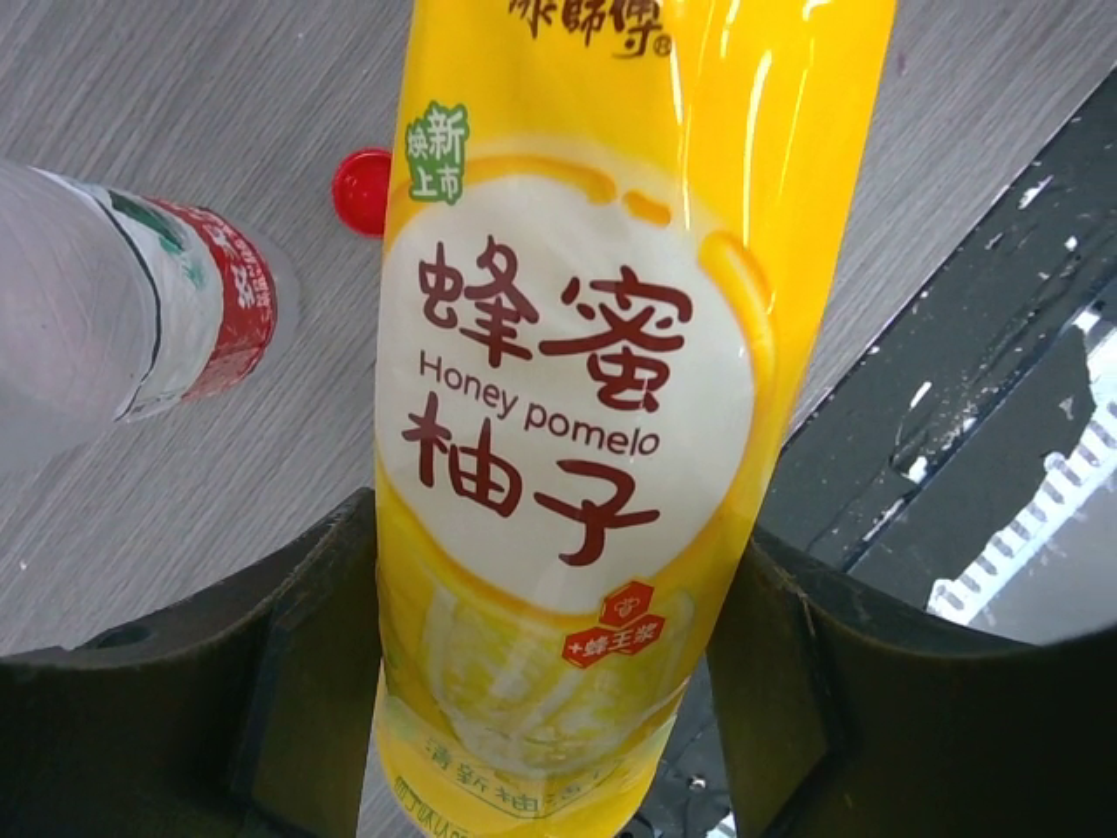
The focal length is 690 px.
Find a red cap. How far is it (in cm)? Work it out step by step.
Pixel: (362, 175)
Edge pixels: (356, 231), (364, 151)
Span in the image = sqrt((364 - 356)**2 + (231 - 151)**2) = 80 px
True span ~ 2.9 cm
Distance = focal length * true span / span in the image = 690 * 2.9 / 80 = 25.0 cm
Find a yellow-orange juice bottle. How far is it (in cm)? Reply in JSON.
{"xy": [625, 173], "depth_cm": 6.8}
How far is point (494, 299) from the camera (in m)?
0.075
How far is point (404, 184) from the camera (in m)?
0.077
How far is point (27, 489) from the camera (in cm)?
27.3
